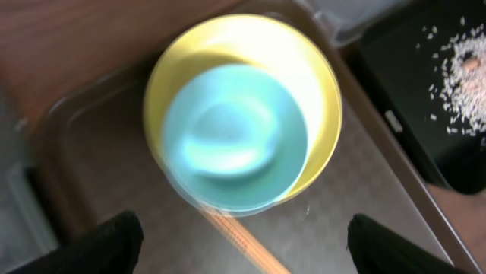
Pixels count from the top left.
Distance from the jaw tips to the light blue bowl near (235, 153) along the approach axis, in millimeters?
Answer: 142
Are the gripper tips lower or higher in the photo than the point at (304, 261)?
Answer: higher
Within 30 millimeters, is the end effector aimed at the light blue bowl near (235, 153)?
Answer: no
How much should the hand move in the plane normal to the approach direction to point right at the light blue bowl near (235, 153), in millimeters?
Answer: left 9, down 49
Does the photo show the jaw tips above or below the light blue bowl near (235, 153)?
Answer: below
